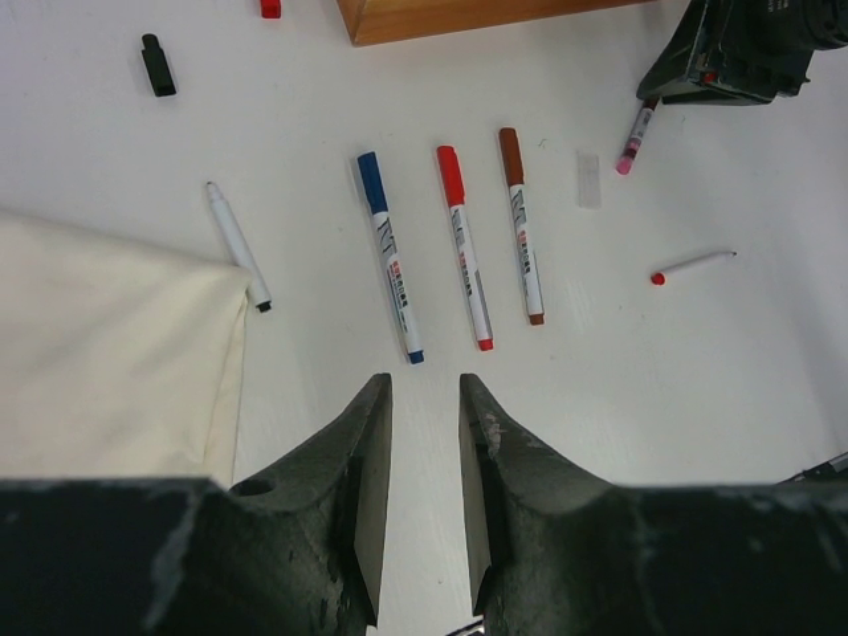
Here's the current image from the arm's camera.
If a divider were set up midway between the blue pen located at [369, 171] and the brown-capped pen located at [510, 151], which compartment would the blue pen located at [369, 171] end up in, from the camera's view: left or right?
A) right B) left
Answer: B
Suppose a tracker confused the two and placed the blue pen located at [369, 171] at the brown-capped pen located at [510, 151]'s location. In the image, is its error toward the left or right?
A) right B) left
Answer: A
